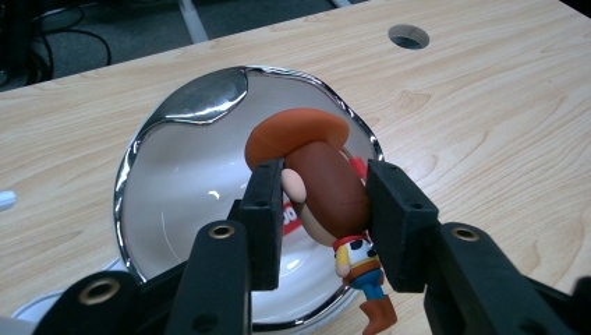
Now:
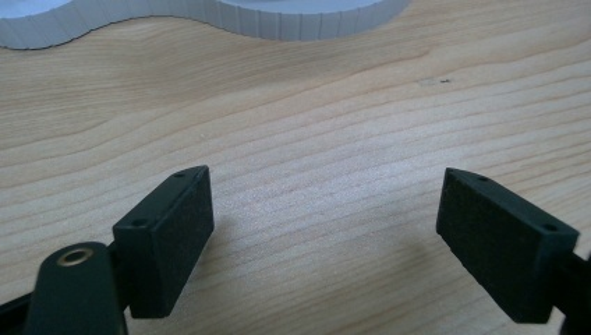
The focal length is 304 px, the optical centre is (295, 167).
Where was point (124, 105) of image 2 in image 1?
out of view
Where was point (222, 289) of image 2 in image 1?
out of view
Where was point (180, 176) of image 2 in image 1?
on the gripper
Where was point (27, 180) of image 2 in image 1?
out of view
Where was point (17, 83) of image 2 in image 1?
out of view
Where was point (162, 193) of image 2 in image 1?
on the gripper
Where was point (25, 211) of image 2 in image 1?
out of view
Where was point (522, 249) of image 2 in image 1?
on the gripper
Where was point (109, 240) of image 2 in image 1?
on the gripper
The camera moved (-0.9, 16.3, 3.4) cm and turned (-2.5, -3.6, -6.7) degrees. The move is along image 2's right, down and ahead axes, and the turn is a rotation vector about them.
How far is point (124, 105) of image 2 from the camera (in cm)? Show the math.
Same point in image 1: out of view, so can't triangulate
Estimated depth ≈ 13.0 cm
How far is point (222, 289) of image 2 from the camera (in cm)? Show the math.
Same point in image 1: out of view, so can't triangulate
Estimated depth ≈ 9.6 cm
